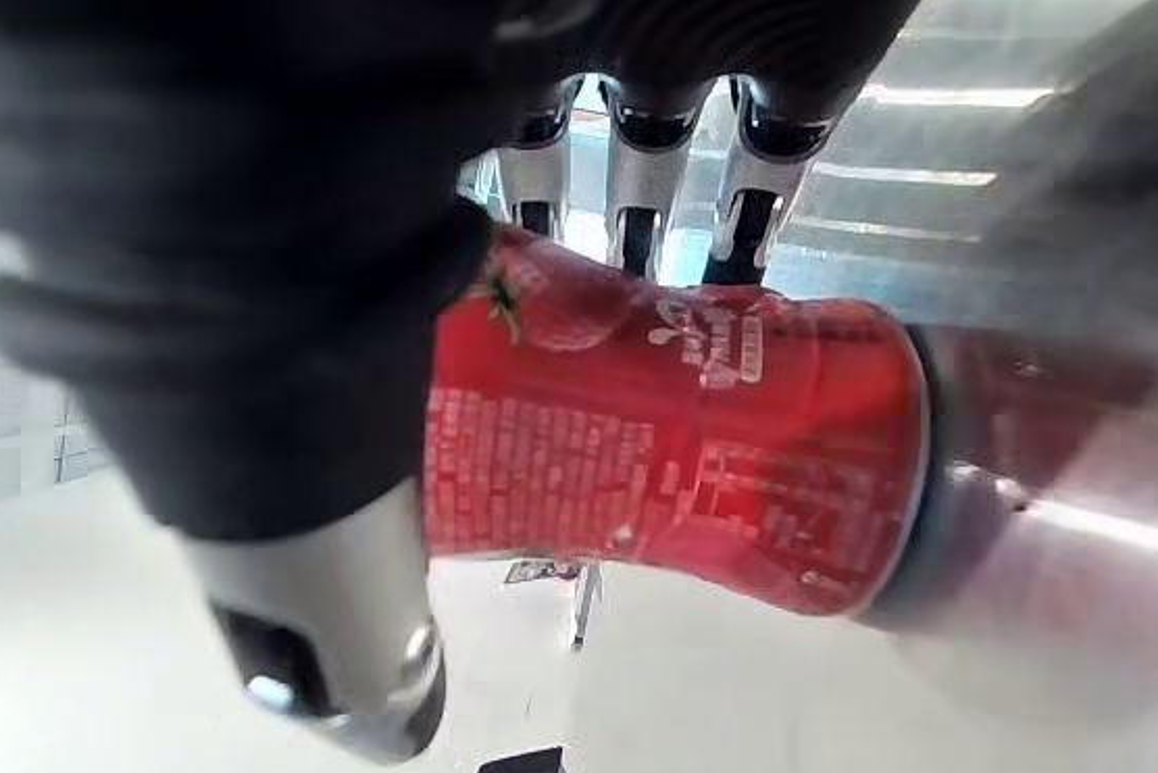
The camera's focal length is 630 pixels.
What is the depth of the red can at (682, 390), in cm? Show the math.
Real span ≈ 6.1 cm
Edges: (654, 565), (699, 289)
Span in the image = √((699 - 654)² + (565 - 289)²) = 280 px
Distance from the camera = focal length · real span / span in the image = 630 · 6.1 / 280 = 13.7 cm
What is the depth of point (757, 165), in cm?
13.3
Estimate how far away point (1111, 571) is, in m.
0.12
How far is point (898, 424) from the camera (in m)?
0.13
